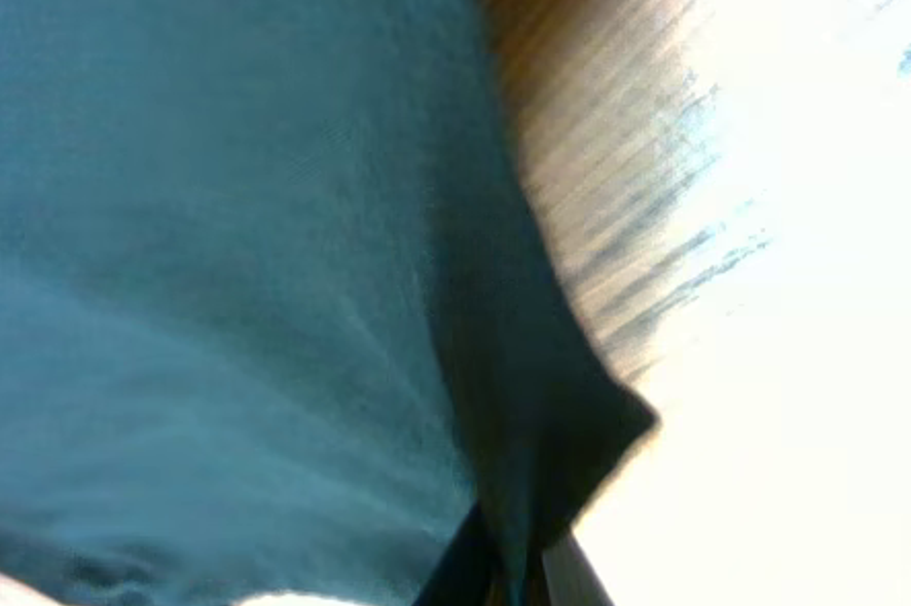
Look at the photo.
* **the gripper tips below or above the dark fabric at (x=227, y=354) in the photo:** Below.
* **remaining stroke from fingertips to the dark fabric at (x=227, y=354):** 4in.
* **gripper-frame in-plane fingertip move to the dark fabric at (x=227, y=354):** Left 3in, down 1in.
